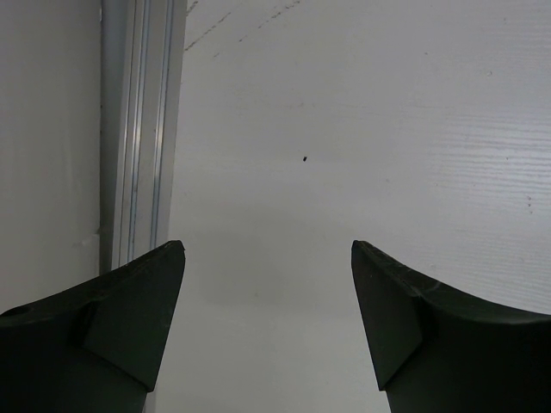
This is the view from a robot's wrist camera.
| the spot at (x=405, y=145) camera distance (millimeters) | 267 |
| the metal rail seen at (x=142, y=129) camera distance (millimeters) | 365 |
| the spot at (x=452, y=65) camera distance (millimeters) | 253 |
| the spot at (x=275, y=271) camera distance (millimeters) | 309 |
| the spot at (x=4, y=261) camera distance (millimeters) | 324 |
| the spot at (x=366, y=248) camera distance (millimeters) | 128 |
